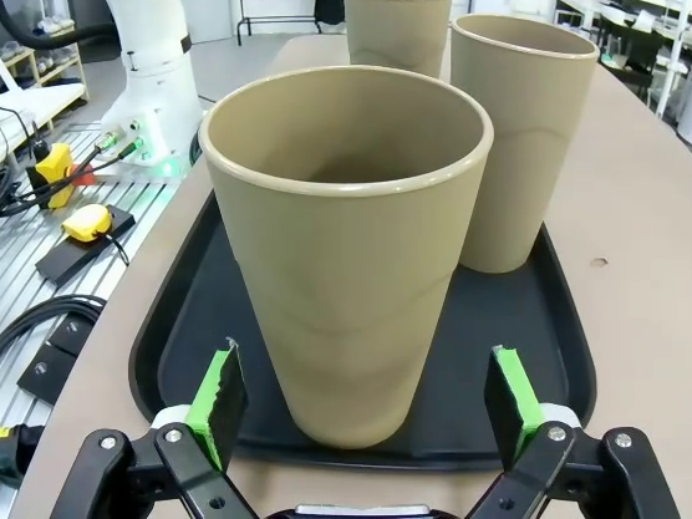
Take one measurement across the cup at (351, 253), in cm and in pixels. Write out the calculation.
True span ≈ 7.0 cm
Endpoints: (223, 217), (448, 281)
Span in pixels = √((448 − 223)² + (281 − 217)²) = 234 px
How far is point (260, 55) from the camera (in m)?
3.422
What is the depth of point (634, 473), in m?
0.073
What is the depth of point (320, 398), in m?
0.169
